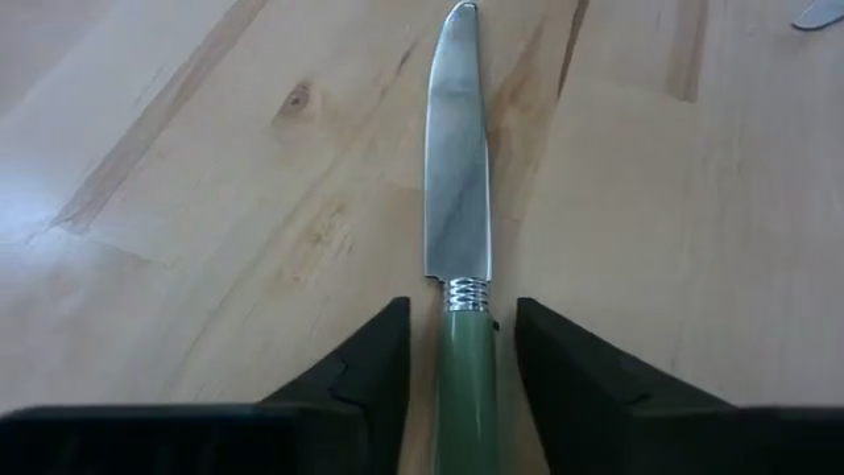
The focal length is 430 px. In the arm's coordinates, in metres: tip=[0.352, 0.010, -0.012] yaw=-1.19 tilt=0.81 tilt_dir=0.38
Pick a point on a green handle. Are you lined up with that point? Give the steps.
Green handle: at (467, 413)
Going straight down, the gripper lands at: (465, 315)
Gap right in the picture ≈ -0.001 m
Gap up in the picture ≈ -0.024 m
Picture right, in the arm's axes = (cos(yaw), sin(yaw)) = (cos(-1.19), sin(-1.19)) = (0.372, -0.928)
Picture up, in the arm's axes = (-sin(yaw), cos(yaw)) = (0.928, 0.372)
Move = gap right × picture right + gap up × picture up = -0.001 × (0.372, -0.928) + (-0.024) × (0.928, 0.372) = (-0.023, -0.008) m
Goal = tip + move = (0.352, 0.010) + (-0.023, -0.008) = (0.329, 0.002) m
Distance to move = √((-0.023)² + (-0.008)²) = 0.024 m
Lined up (within 0.02 m)? 0.024 ≥ 0.02, so no
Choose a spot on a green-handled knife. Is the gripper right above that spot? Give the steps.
Green-handled knife: at (458, 246)
Going straight down, the gripper lands at: (465, 315)
Gap right in the picture ≈ -0.001 m
Gap up in the picture ≈ 0.017 m
Picture right, in the arm's axes = (cos(yaw), sin(yaw)) = (cos(-1.19), sin(-1.19)) = (0.372, -0.928)
Picture up, in the arm's axes = (-sin(yaw), cos(yaw)) = (0.928, 0.372)
Move = gap right × picture right + gap up × picture up = -0.001 × (0.372, -0.928) + 0.017 × (0.928, 0.372) = (0.015, 0.007) m
Goal = tip + move = (0.352, 0.010) + (0.015, 0.007) = (0.367, 0.017) m
Distance to move = √(0.015² + 0.007²) = 0.017 m
Lined up (within 0.02 m)? 0.017 < 0.02, so yes
